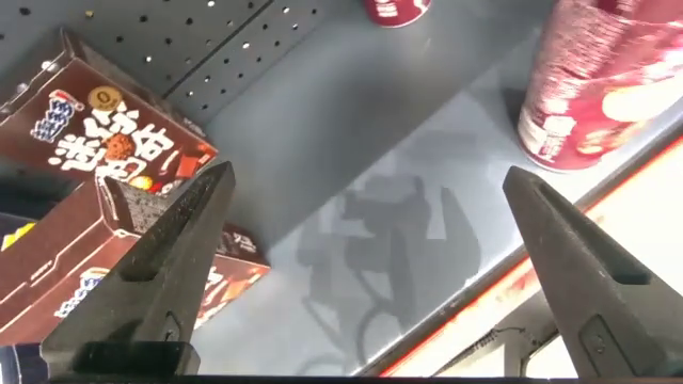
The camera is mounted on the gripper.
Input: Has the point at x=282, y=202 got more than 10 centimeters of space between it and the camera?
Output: yep
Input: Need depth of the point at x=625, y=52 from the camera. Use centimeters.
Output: About 14.1 centimeters.
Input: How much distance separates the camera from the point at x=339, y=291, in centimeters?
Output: Roughly 27.1 centimeters from the viewpoint.
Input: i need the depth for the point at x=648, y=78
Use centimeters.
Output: Somewhere near 15.2 centimeters.
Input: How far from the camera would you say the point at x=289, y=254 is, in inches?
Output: It's 11.5 inches away.
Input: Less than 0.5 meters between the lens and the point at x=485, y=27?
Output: yep
